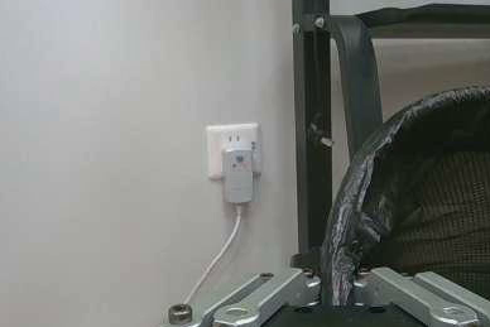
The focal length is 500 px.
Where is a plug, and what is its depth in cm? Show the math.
Pixel: (239, 160)
Edge pixels: (238, 149), (238, 203)
Span in pixels = 203 − 149 = 54 px
Real span ≈ 8.5 cm
Depth = focal length × real span ÷ span in pixels = 500 × 8.5 ÷ 54 = 78.7 cm
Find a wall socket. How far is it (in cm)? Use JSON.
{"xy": [224, 138], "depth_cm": 77.7}
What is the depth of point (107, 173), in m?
0.73
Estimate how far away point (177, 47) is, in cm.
73.8
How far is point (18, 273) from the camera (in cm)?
70.4
